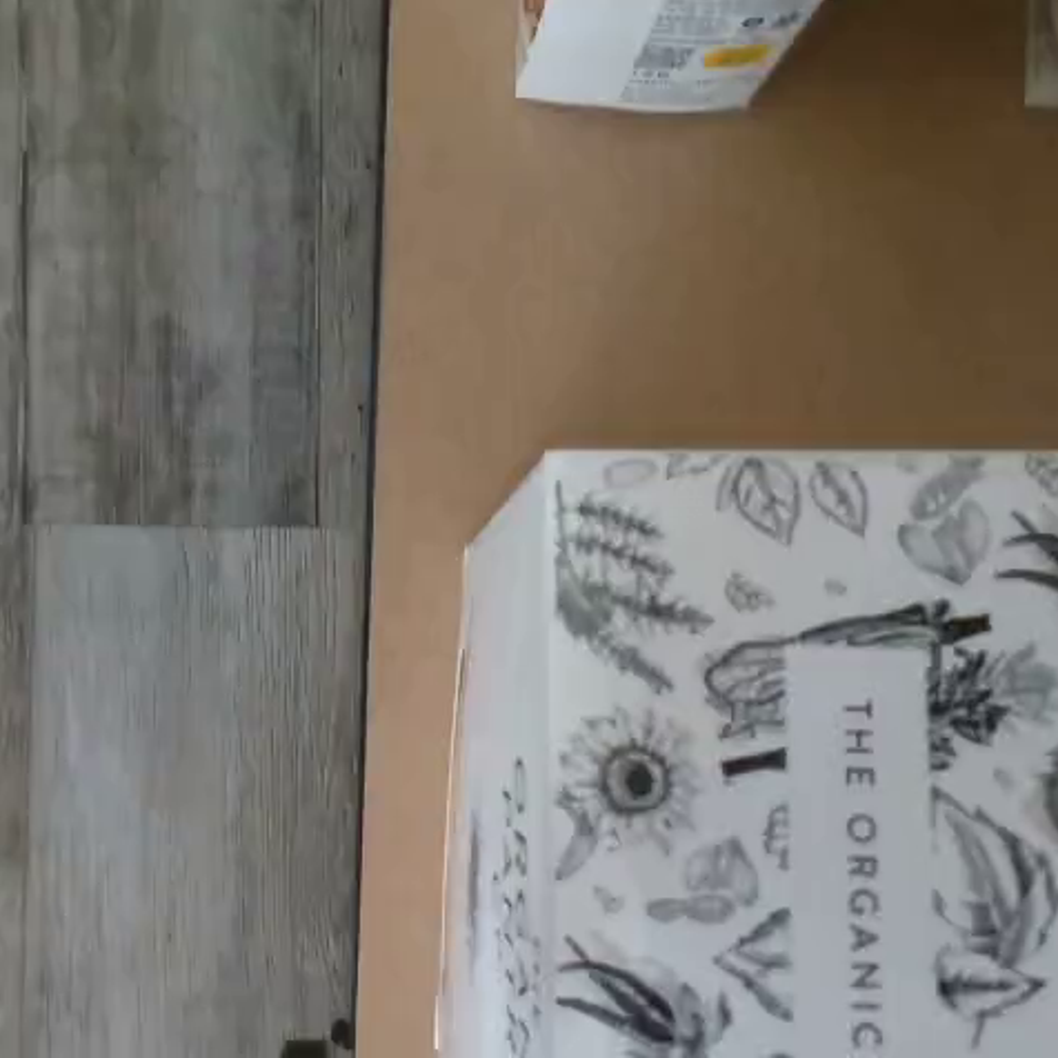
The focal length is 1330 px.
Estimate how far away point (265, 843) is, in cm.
39.2
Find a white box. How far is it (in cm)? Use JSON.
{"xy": [659, 52], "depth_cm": 29.7}
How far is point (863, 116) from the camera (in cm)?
33.6
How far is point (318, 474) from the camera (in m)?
0.400
